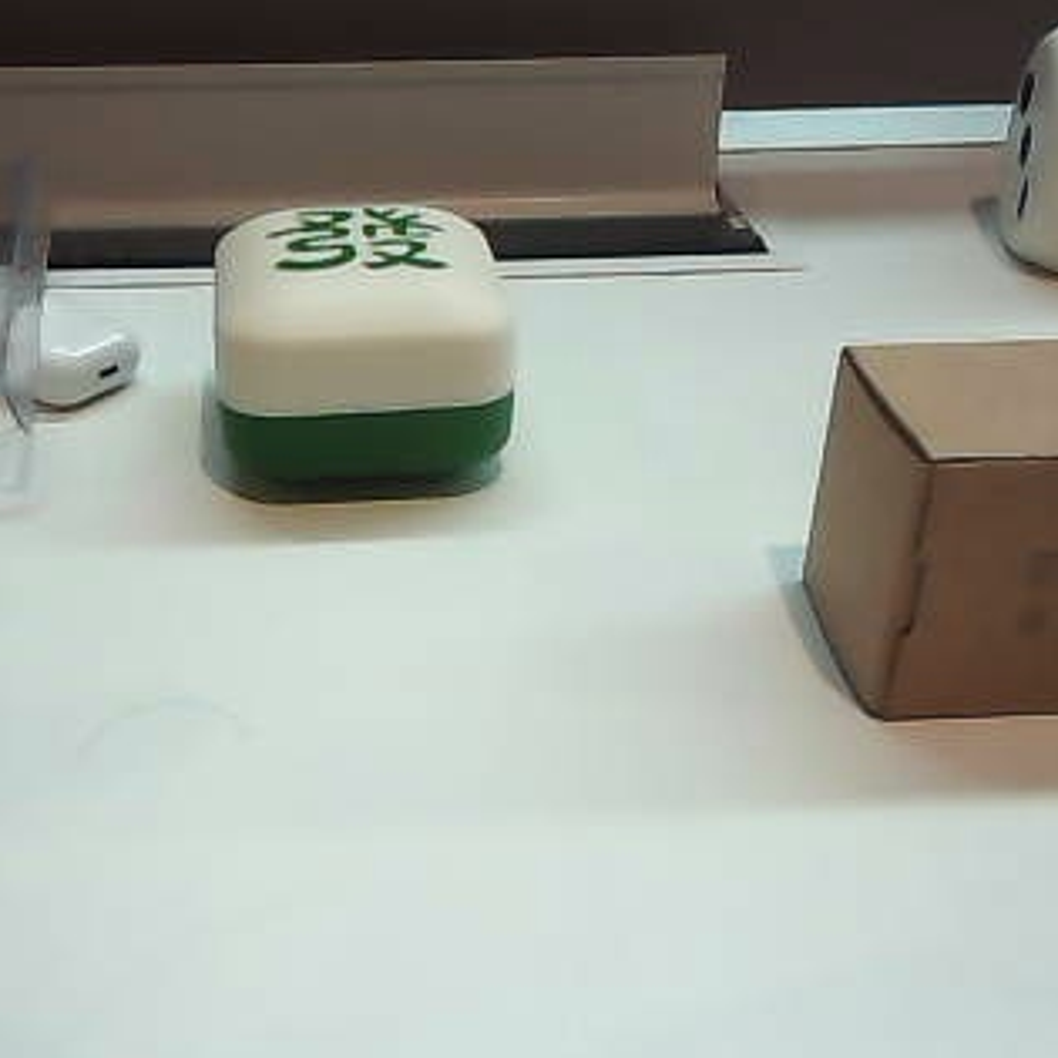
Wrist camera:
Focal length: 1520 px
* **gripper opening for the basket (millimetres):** not in frame
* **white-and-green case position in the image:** (361,350)
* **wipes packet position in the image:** not in the image
